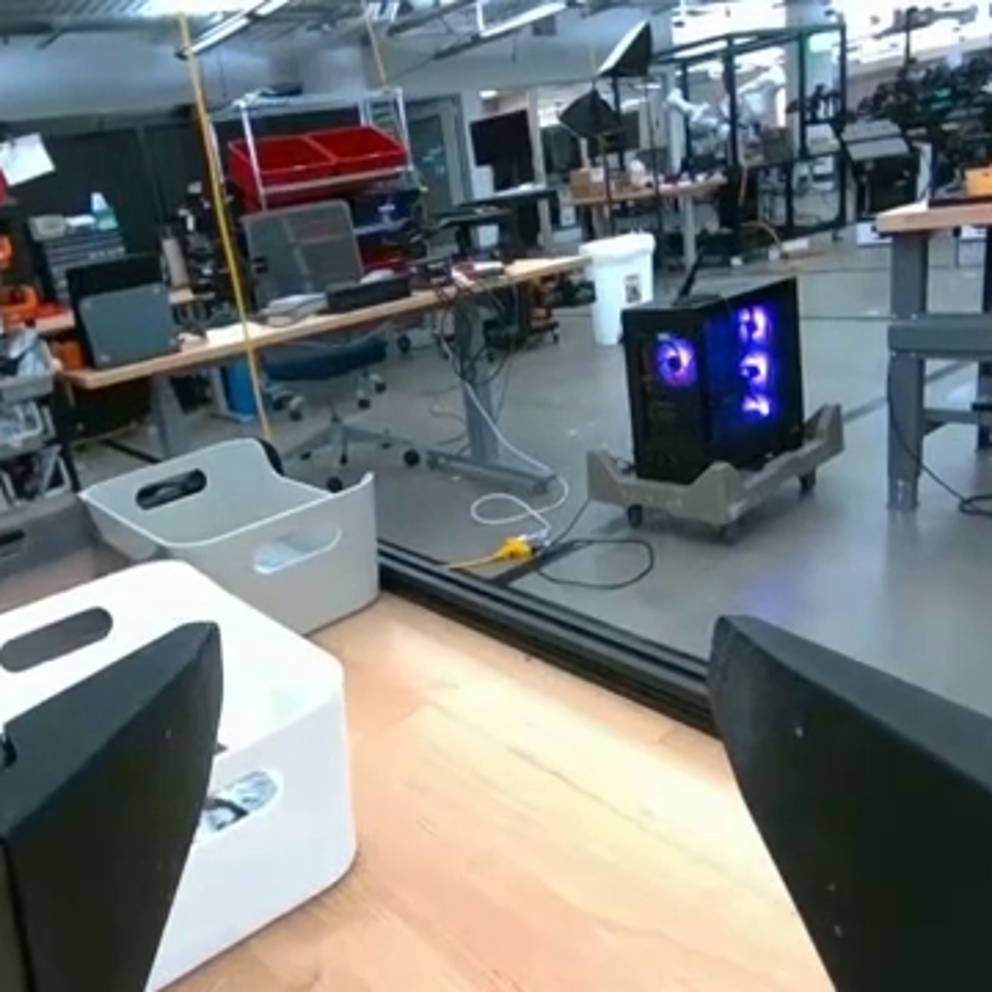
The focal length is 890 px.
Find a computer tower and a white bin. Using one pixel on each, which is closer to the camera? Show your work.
Computer tower: at (712, 345), depth ~ 246.2 cm
White bin: at (276, 535), depth ~ 51.8 cm
Depths: 51.8 < 246.2
Answer: white bin
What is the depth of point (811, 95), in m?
4.321
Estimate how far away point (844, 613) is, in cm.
196.1
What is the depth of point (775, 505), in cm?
255.0
